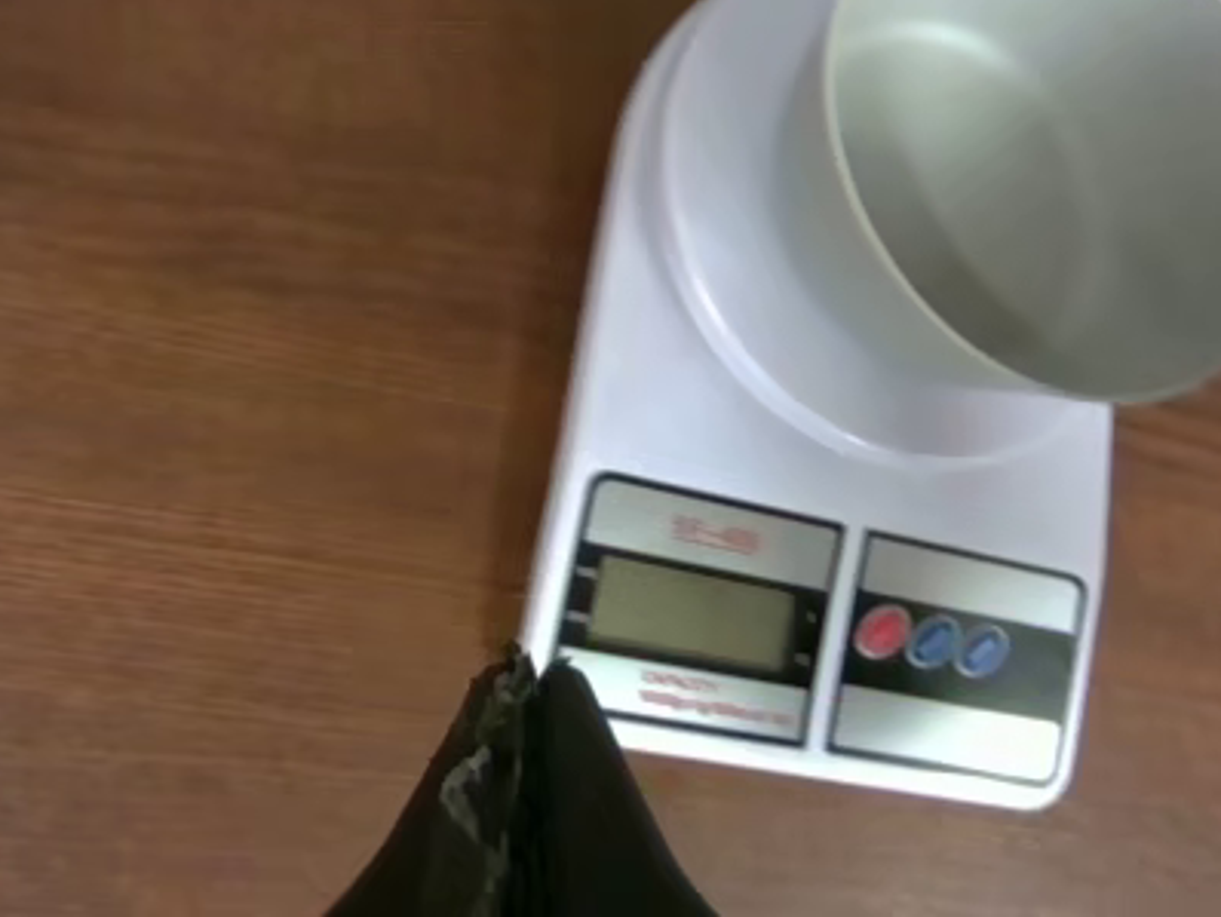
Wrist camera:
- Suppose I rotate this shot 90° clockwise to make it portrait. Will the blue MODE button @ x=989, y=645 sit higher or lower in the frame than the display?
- lower
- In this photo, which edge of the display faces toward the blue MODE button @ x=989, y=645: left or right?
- right
